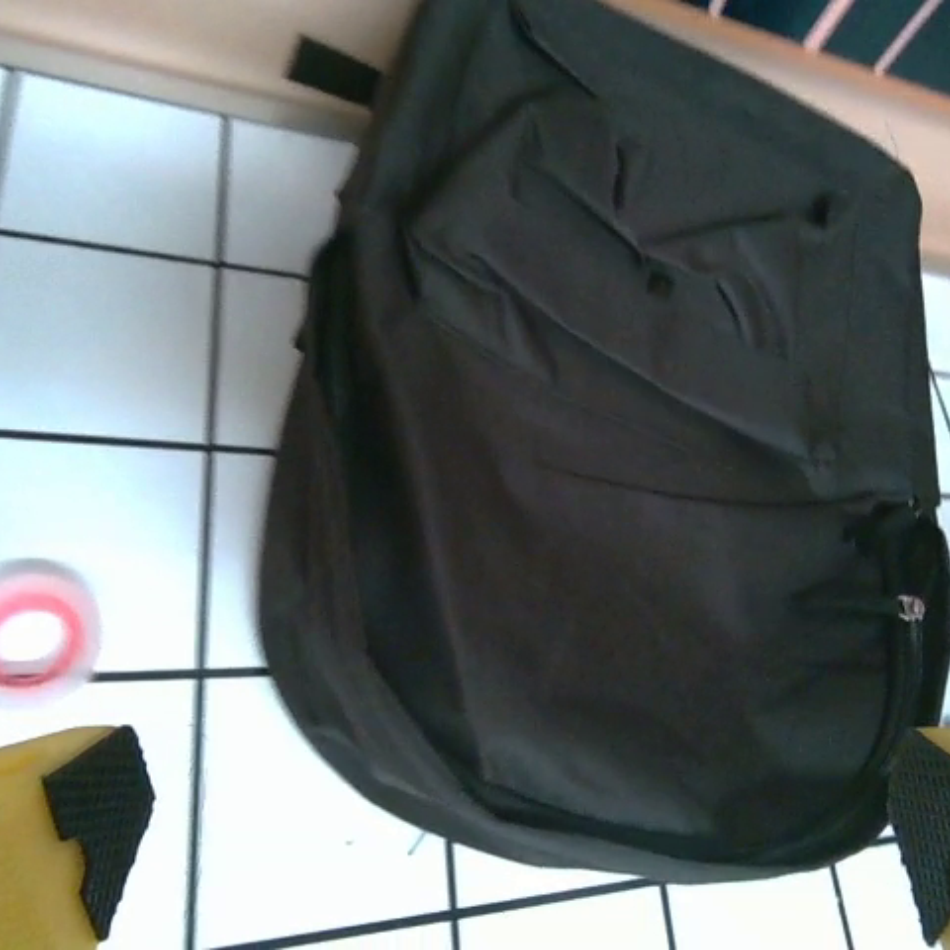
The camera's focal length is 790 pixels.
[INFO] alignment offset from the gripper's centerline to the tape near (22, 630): left: 18.6 centimeters, down: 11.0 centimeters
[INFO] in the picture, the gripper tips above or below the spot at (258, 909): above
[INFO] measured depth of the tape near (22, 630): 29.4 centimeters
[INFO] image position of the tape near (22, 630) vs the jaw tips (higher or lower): higher
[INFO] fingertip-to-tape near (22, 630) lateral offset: left: 18.6 centimeters
